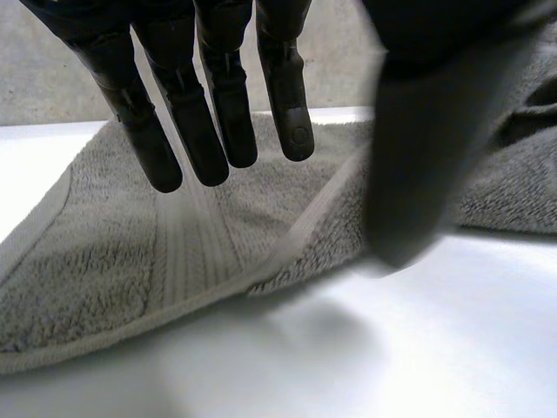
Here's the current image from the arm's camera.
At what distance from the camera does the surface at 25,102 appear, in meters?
0.525
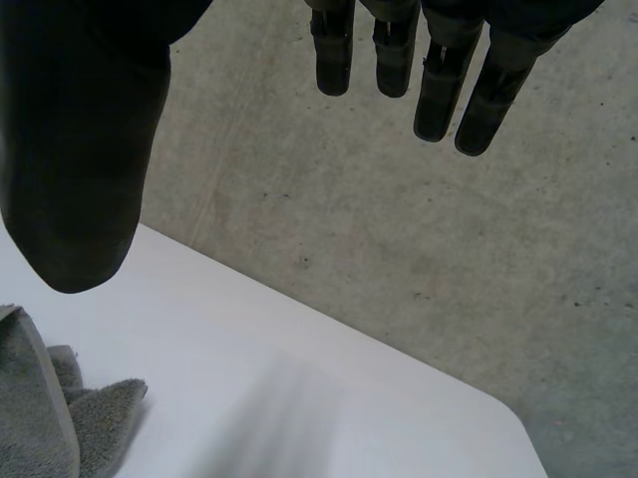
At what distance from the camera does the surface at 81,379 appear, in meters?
0.353
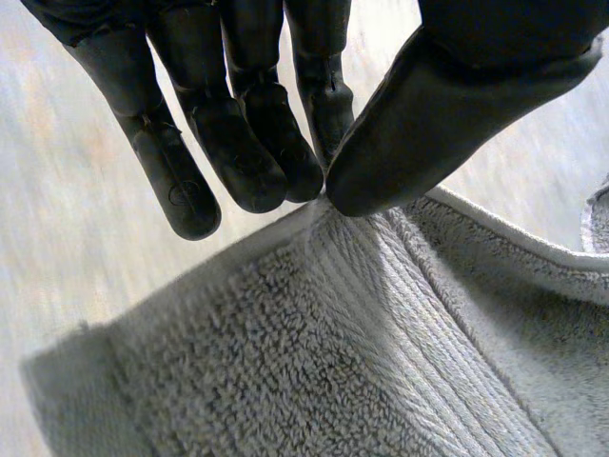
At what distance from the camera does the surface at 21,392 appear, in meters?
0.442
